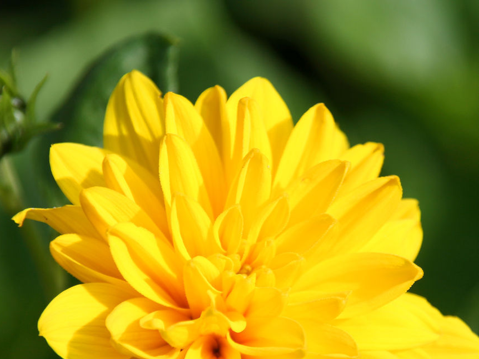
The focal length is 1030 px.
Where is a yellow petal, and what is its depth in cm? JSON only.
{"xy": [361, 279], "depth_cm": 18.8}
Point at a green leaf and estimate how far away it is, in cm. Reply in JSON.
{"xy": [107, 79], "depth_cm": 23.3}
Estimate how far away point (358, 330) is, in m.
0.190
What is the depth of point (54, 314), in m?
0.178
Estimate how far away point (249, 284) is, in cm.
18.4
